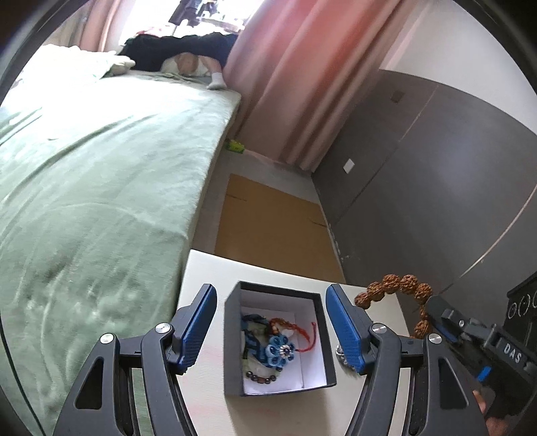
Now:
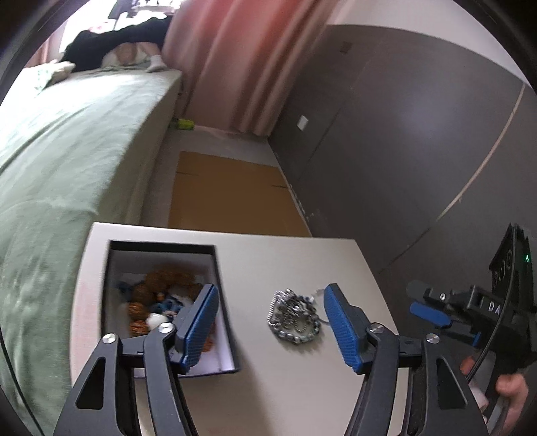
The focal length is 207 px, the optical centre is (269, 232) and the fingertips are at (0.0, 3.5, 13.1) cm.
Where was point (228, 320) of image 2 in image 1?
[330, 350]
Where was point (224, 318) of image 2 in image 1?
[324, 348]
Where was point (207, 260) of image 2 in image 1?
[308, 303]
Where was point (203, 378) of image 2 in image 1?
[288, 395]
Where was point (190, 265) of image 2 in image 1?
[287, 305]
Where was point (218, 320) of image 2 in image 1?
[316, 349]
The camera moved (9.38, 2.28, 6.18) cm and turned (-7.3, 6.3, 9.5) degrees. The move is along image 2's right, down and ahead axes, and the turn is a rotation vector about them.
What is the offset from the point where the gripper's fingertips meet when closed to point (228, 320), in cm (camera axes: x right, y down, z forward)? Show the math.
Same point in image 1: (330, 350)
Lens distortion: too large to triangulate
Depth ≈ 15.2 cm
Right of the camera ≈ -3.3 cm
Down from the camera ≈ 7.1 cm
Offset = (right, down, depth) - fingertips = (-3.3, 7.1, 15.2) - (0.0, 3.5, 13.1) = (-3.3, 3.6, 2.1) cm
If I closed now, would that point be between the fingertips? no
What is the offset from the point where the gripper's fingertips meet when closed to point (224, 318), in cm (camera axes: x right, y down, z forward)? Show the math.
Same point in image 1: (324, 348)
Lens distortion: too large to triangulate
Depth ≈ 15.3 cm
Right of the camera ≈ -3.6 cm
Down from the camera ≈ 6.9 cm
Offset = (right, down, depth) - fingertips = (-3.6, 6.9, 15.3) - (0.0, 3.5, 13.1) = (-3.6, 3.4, 2.2) cm
If I closed now, would that point be between the fingertips? no
